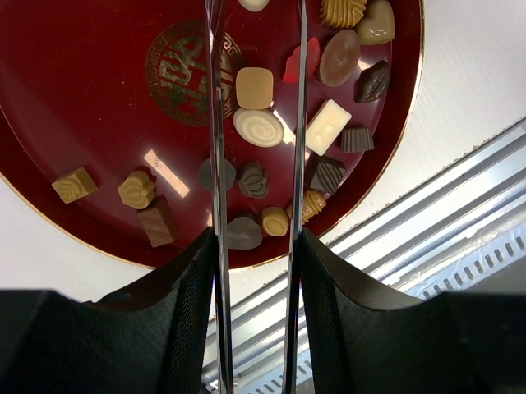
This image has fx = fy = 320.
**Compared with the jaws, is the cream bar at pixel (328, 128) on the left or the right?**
right

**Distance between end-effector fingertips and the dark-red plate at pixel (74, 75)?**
17.9 cm

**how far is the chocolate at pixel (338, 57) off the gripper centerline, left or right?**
right by 5.4 cm

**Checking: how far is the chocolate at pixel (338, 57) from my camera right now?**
21.2 cm

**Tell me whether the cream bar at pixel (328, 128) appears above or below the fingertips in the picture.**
above

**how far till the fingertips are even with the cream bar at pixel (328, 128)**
10.4 cm

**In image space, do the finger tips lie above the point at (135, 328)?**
yes

